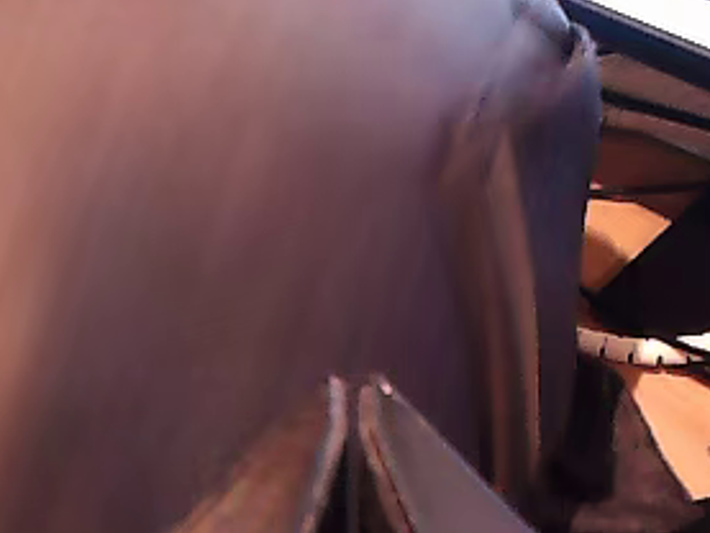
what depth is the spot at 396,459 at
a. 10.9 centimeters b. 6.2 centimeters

a

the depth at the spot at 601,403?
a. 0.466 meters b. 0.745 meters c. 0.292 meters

a

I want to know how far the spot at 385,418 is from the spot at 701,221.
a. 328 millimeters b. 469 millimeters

b

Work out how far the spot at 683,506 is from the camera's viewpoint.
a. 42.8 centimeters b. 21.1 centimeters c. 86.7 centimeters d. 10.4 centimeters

a

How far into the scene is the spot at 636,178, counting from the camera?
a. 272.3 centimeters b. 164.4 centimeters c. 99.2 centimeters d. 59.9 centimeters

d

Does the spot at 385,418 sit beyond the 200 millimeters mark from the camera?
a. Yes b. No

b

